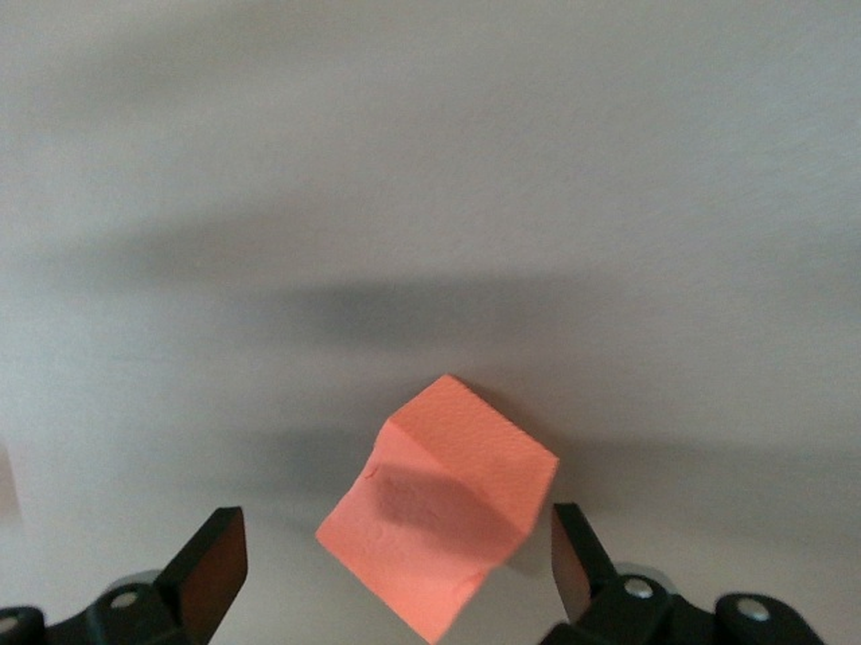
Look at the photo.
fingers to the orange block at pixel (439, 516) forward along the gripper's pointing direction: 18 mm.
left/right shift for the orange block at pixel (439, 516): Right: 13 mm.
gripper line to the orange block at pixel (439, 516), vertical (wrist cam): Down: 10 mm.
